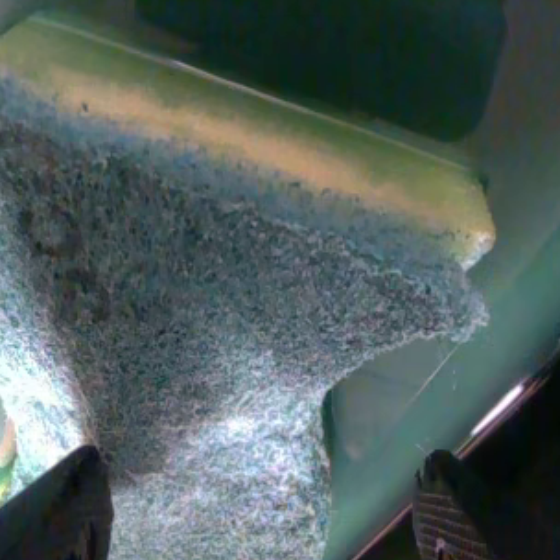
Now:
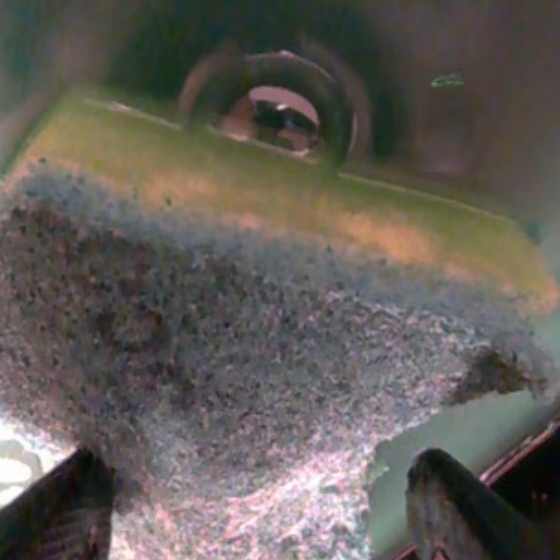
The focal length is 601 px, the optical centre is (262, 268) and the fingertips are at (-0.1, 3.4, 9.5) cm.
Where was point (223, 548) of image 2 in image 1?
[166, 482]
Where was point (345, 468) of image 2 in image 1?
[288, 415]
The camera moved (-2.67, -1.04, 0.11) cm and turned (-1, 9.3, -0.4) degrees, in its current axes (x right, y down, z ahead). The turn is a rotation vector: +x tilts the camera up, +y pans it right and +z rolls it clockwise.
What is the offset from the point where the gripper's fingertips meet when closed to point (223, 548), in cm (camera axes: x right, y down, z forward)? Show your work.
Same point in image 1: (166, 482)
Lens distortion: small
Without the rotation = (166, 482) rotated by (1, -9.3, 0.4) degrees = (62, 478)
Disparity in x = 62 - 223 = -161 px
Pixels from centre = 62 - 262 = -200 px
Depth = (focal length × move right - pixels from centre × move ahead) / disparity = (601 × (-2.67) - (-200) × 0.11) / (-161) = (-1604.67 - (-22)) / (-161) = -1582.67 / (-161) = 9.8 cm
Right of the camera = (x - centre x) × depth / focal length = (223 - 262) × 9.8 / 601 = -0.6 cm
Down from the camera = (y - centre y) × depth / focal length = (548 - 268) × 9.8 / 601 = 4.6 cm
From the fingertips = (right, down, depth) - fingertips = (-0.6, 4.6, 9.8) - (-0.1, 3.4, 9.5) = (-0.5, 1.2, 0.3) cm
Between the fingers? maybe
